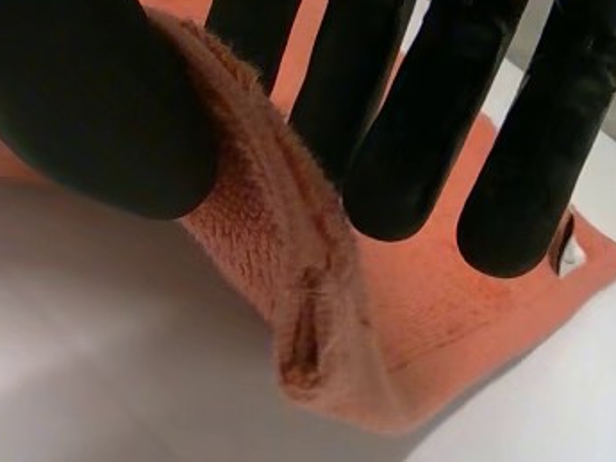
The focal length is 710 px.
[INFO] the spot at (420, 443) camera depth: 229 millimeters
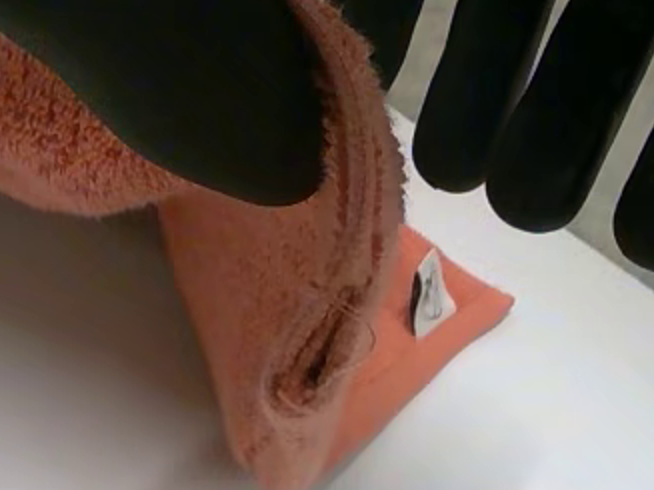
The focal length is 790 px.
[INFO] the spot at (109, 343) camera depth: 269 millimeters
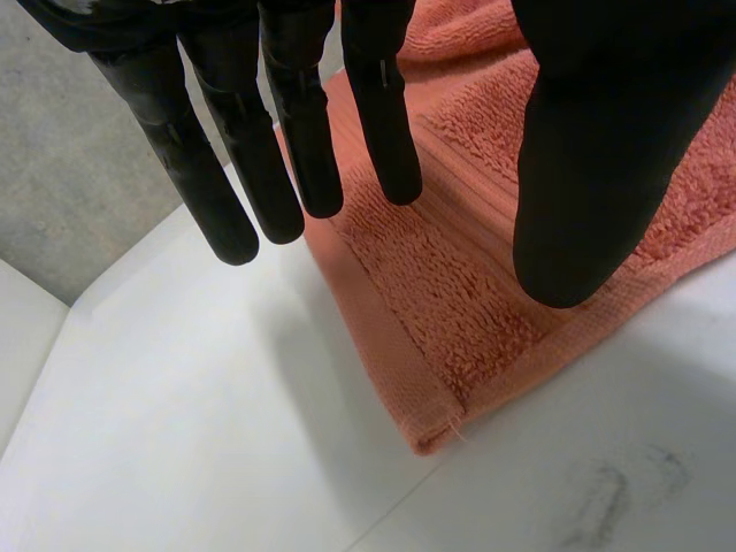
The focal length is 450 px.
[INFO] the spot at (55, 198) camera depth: 519 millimeters
